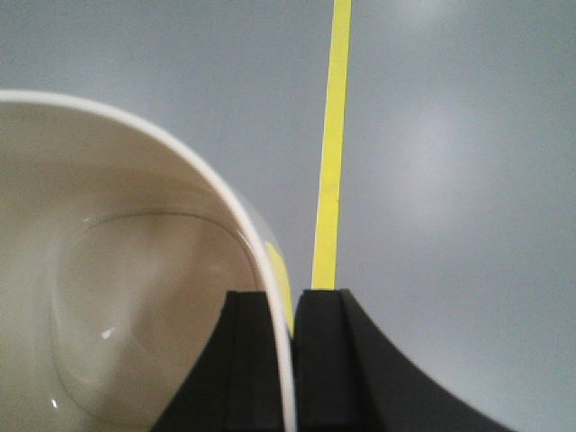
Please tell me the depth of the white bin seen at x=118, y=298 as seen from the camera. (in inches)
7.9 in

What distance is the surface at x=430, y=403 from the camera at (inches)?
2.8 in

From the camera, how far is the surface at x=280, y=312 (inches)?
3.8 in

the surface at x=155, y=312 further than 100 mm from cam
Yep

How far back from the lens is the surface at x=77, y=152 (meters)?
0.148 m

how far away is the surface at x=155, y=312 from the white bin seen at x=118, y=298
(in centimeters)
1.8 cm

